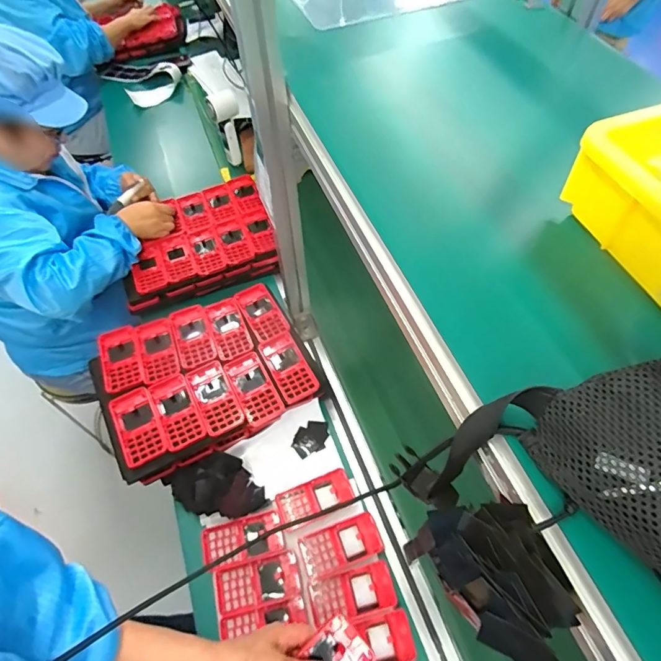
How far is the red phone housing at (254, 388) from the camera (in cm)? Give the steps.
Edges: (239, 357), (270, 424)
Real span ≈ 12.6 cm
Span in the image = √((270 - 239)² + (424 - 357)²) = 74 px
Focal length ≈ 440 px
Depth = focal length · real span / span in the image = 440 · 12.6 / 74 = 74.9 cm
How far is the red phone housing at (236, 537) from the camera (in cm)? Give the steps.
Edges: (203, 560), (283, 535)
Real span ≈ 12.9 cm
Span in the image = √((283 - 203)² + (560 - 535)²) = 84 px
Depth = focal length · real span / span in the image = 440 · 12.9 / 84 = 67.6 cm
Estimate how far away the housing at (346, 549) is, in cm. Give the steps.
Edges: (301, 561), (378, 531)
Real span ≈ 12.6 cm
Span in the image = √((378 - 301)² + (561 - 531)²) = 83 px
Depth = focal length · real span / span in the image = 440 · 12.6 / 83 = 66.8 cm
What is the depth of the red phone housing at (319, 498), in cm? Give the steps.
Edges: (276, 509), (349, 481)
Real span ≈ 12.7 cm
Span in the image = √((349 - 276)² + (509 - 481)²) = 78 px
Depth = focal length · real span / span in the image = 440 · 12.7 / 78 = 71.6 cm
